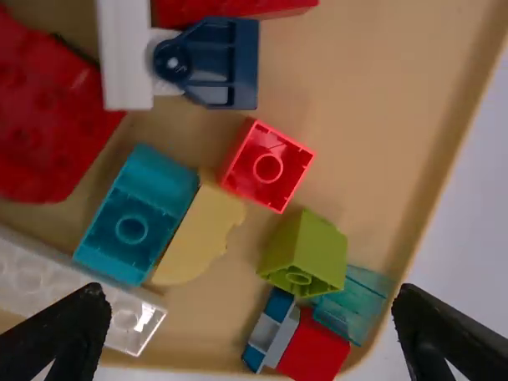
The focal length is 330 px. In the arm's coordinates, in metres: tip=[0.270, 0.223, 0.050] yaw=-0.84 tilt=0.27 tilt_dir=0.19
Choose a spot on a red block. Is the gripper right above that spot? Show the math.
Red block: pixel (267, 166)
Where the gripper would land: (231, 234)
Offset right in the image ≈ 0.018 m
Offset up in the image ≈ 0.028 m
Image right, in the arm's axes = (cos(yaw), sin(yaw)) = (cos(-0.84), sin(-0.84)) = (0.667, -0.745)
Image up, in the arm's axes = (-sin(yaw), cos(yaw)) = (0.745, 0.667)
Move = offset right × image right + offset up × image up = 0.018 × (0.667, -0.745) + 0.028 × (0.745, 0.667) = (0.033, 0.005) m
Goal = tip + move = (0.270, 0.223) + (0.033, 0.005) = (0.303, 0.228) m
Length of the move = √(0.033² + 0.005²) = 0.033 m
Lined up (within 0.02 m)? 0.033 ≥ 0.02, so no
